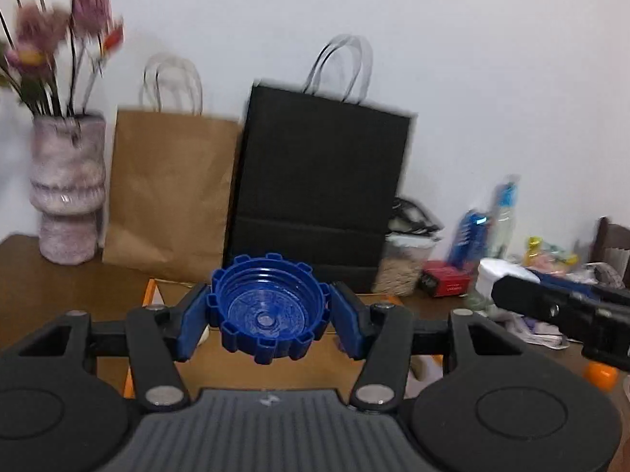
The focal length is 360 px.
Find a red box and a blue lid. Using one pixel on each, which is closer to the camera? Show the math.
Red box: pixel (440, 279), depth ~ 64.1 cm
Blue lid: pixel (269, 307), depth ~ 14.6 cm
Depths: 14.6 < 64.1
Closer: blue lid
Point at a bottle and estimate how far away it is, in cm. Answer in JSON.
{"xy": [502, 227], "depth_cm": 69.7}
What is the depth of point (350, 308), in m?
0.119
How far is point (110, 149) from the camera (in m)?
0.578
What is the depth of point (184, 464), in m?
0.042
